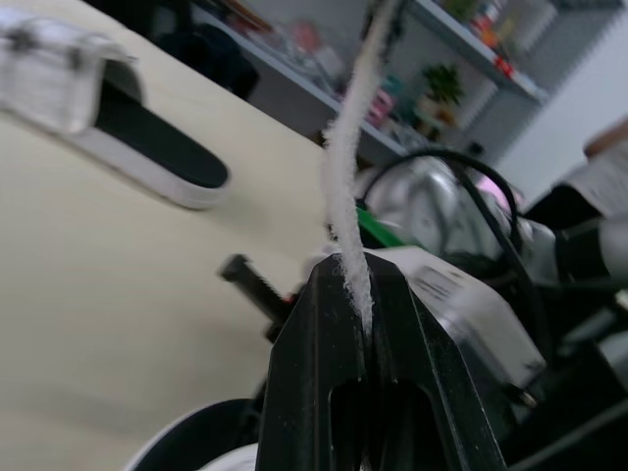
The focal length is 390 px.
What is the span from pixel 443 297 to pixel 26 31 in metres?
0.33

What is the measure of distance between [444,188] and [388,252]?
0.08 metres

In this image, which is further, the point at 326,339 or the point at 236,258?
the point at 236,258

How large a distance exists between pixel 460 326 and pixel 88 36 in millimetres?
328

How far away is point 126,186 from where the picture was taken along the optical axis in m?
0.31

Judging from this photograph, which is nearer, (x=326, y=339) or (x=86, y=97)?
(x=326, y=339)

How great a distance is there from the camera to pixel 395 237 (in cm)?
18.5

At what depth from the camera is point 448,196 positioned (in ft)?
0.69

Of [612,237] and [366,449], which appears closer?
[366,449]

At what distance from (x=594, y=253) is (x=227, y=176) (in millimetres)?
316

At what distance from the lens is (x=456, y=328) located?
0.12 meters

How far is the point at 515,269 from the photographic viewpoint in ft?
0.64

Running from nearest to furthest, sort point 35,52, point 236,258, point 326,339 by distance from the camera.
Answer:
point 326,339
point 236,258
point 35,52

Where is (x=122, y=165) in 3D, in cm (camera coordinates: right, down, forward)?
(-15.5, -5.7, 30.8)

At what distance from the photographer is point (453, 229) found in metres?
0.21

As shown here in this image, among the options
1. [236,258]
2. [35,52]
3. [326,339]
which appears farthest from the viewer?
[35,52]

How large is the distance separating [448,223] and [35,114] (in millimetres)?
309

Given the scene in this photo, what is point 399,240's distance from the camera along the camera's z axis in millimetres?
185

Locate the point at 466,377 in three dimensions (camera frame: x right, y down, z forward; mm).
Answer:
(24, 23, 62)

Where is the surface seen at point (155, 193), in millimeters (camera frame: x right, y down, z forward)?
(-136, -36, 327)

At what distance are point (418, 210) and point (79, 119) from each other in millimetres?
263

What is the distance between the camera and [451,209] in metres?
0.21

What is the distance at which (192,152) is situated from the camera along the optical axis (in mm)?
357
